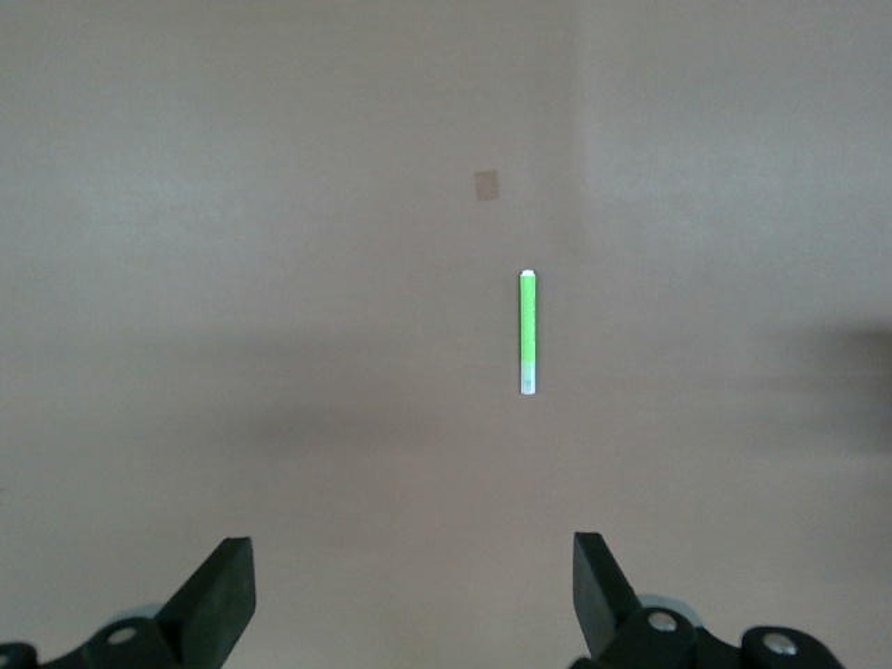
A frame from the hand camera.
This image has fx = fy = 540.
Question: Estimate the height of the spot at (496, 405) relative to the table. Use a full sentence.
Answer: Measured up from the table, the spot at (496, 405) is at 0.0 centimeters.

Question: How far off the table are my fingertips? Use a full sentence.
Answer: The tool tip's height over the table is 42.8 centimeters.

